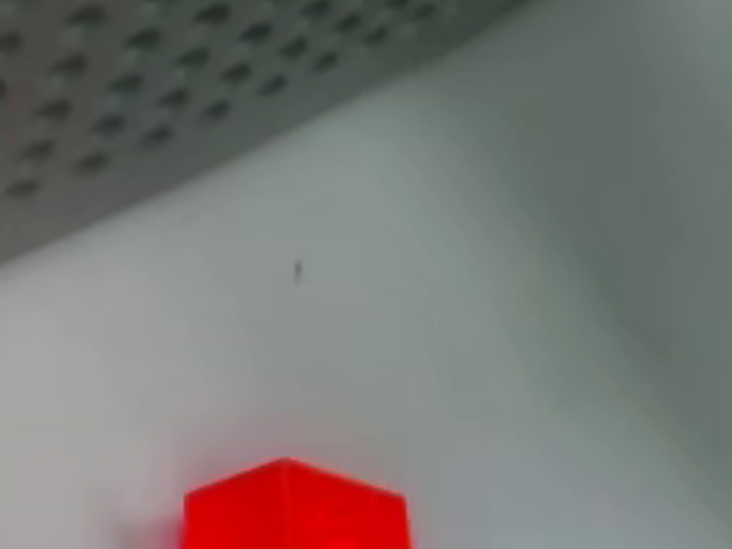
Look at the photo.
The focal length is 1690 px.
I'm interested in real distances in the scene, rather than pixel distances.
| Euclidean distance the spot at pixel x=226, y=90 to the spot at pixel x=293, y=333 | 52 millimetres |
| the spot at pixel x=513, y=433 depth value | 287 millimetres |
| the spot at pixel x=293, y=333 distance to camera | 280 millimetres |
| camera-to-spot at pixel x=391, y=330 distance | 287 millimetres |
